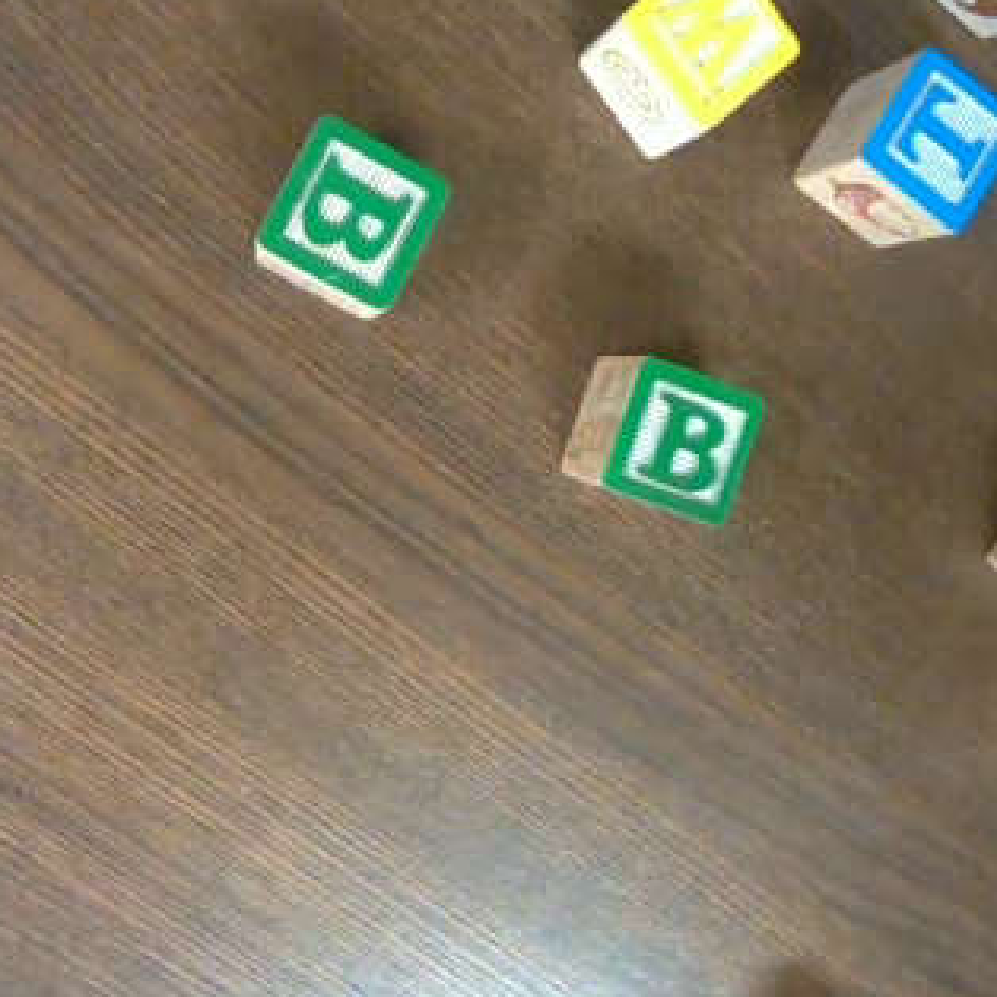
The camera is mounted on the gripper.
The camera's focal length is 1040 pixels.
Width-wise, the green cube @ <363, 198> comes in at 3 cm.
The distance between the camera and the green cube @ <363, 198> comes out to 21 cm.
